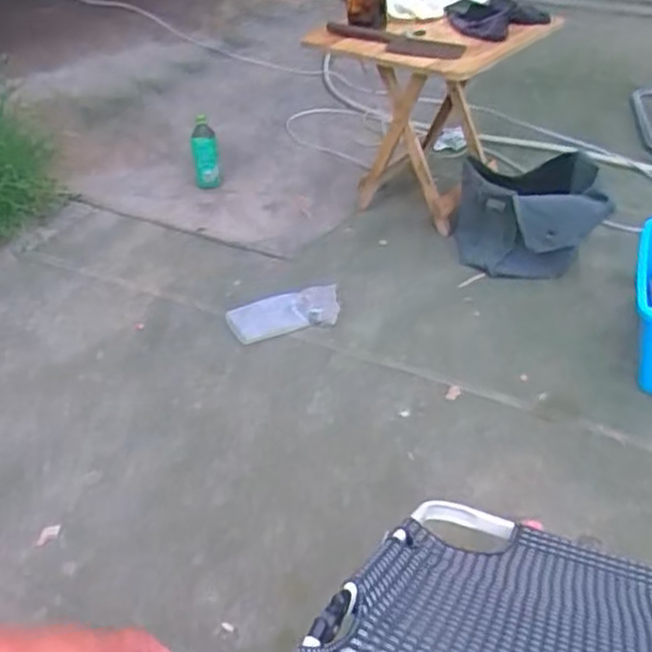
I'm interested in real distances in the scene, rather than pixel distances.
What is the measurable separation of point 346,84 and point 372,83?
0.125 meters

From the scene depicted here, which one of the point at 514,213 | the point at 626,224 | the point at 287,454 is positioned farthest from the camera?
the point at 626,224

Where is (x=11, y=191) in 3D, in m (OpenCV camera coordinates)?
(-0.826, -0.352, 1.881)

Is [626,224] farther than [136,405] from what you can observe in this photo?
Yes

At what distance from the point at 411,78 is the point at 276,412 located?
0.818 meters

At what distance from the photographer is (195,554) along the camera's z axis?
1.192m

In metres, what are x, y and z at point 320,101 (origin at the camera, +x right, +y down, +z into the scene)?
(-0.019, -0.771, 2.452)

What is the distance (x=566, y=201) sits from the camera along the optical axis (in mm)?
1578

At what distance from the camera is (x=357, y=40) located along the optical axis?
5.333 feet

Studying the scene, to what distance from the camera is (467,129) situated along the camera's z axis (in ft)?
6.280

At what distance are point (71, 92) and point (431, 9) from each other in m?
1.515

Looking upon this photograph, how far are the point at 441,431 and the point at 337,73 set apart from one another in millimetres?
1622

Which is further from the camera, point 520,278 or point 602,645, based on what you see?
point 520,278

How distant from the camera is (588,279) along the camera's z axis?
1.659m

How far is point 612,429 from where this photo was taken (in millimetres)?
1329

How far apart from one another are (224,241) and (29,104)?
1.054 meters

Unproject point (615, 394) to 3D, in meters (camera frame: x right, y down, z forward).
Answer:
(0.565, 0.134, 1.392)

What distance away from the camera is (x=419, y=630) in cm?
69.9

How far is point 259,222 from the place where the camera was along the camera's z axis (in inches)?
77.26

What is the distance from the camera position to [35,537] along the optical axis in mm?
1237

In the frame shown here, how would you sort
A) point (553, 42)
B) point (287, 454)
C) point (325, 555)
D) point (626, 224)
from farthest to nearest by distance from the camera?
1. point (553, 42)
2. point (626, 224)
3. point (287, 454)
4. point (325, 555)

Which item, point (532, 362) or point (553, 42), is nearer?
point (532, 362)

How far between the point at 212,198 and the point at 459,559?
4.724ft
